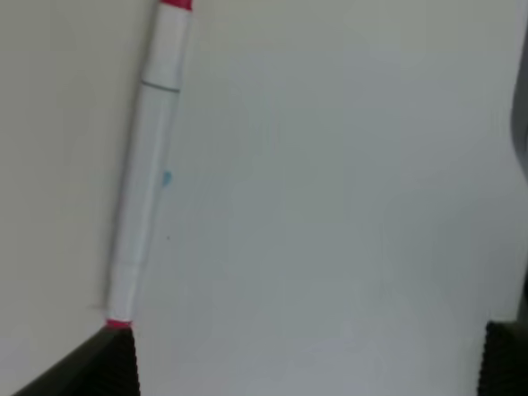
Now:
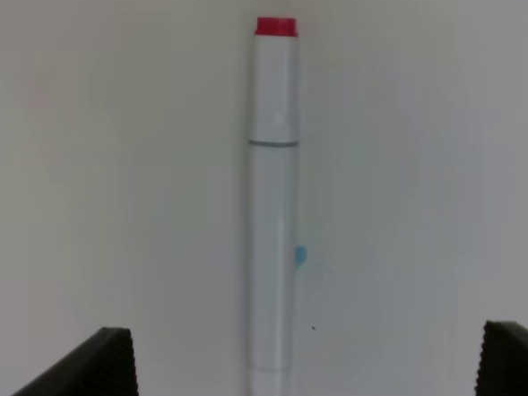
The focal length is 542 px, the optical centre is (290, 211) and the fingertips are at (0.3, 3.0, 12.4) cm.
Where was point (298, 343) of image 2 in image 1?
[155, 246]
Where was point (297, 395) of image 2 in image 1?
[147, 288]
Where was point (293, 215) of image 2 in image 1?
[167, 145]
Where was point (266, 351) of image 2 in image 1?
[129, 247]
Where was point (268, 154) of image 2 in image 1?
[156, 94]
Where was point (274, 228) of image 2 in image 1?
[151, 151]
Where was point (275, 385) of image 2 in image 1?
[132, 275]
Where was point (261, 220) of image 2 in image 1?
[141, 143]
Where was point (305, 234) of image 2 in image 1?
[173, 163]
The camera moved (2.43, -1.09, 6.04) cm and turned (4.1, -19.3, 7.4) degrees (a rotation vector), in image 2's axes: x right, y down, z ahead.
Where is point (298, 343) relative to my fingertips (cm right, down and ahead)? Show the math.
Same point in image 1: (155, 246)
Lens distortion: small
Corrected for the turn = (155, 246) rotated by (-4.1, 19.3, -7.4) degrees = (348, 289)
Parallax in y = 289 - 343 = -54 px
Pixels from centre = 289 - 211 = 78 px
Depth = (focal length × move down - pixels from centre × move ahead) / parallax = (542 × (-1.09) - 78 × 6.04) / (-54) = (-590.78 - 471.12) / (-54) = -1061.9 / (-54) = 19.7 cm
Right of the camera = (x - centre x) × depth / focal length = (298 - 290) × 19.7 / 542 = 0.3 cm
Down from the camera = (y - centre y) × depth / focal length = (343 - 211) × 19.7 / 542 = 4.8 cm
Offset = (right, down, depth) - fingertips = (0.3, 4.8, 19.7) - (0.3, 3.0, 12.4) = (0.0, 1.8, 7.3) cm
Between the fingers? no
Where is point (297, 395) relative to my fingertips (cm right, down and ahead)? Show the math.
Same point in image 1: (147, 288)
Lens distortion: small
Corrected for the turn = (147, 288) rotated by (-4.1, 19.3, -7.4) degrees = (345, 331)
Parallax in y = 331 - 395 = -64 px
Pixels from centre = 331 - 211 = 120 px
Depth = (focal length × move down - pixels from centre × move ahead) / parallax = (542 × (-1.09) - 120 × 6.04) / (-64) = (-590.78 - 724.8) / (-64) = -1315.58 / (-64) = 20.6 cm
Right of the camera = (x - centre x) × depth / focal length = (297 - 290) × 20.6 / 542 = 0.3 cm
Down from the camera = (y - centre y) × depth / focal length = (395 - 211) × 20.6 / 542 = 7.0 cm
Offset = (right, down, depth) - fingertips = (0.3, 7.0, 20.6) - (0.3, 3.0, 12.4) = (0.0, 4.0, 8.2) cm
Between the fingers? no
